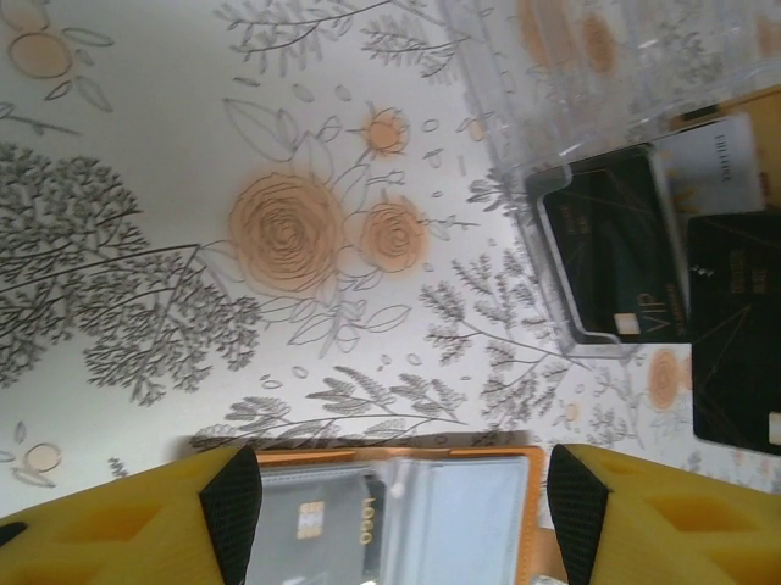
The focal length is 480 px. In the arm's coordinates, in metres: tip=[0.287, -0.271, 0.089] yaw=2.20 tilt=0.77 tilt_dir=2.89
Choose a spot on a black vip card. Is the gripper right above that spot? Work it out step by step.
Black vip card: at (734, 249)
Spot straight below the gripper: (266, 403)
Offset right in the image ≈ 0.144 m
Offset up in the image ≈ 0.050 m
Image right, in the arm's axes = (cos(yaw), sin(yaw)) = (cos(2.20), sin(2.20)) = (-0.589, 0.808)
Image up, in the arm's axes = (-sin(yaw), cos(yaw)) = (-0.808, -0.589)
Move = offset right × image right + offset up × image up = 0.144 × (-0.589, 0.808) + 0.050 × (-0.808, -0.589) = (-0.125, 0.087) m
Target = tip + move = (0.287, -0.271) + (-0.125, 0.087) = (0.162, -0.184) m
Distance to move = √((-0.125)² + 0.087²) = 0.152 m
Lined up (within 0.02 m)? 0.152 ≥ 0.02, so no
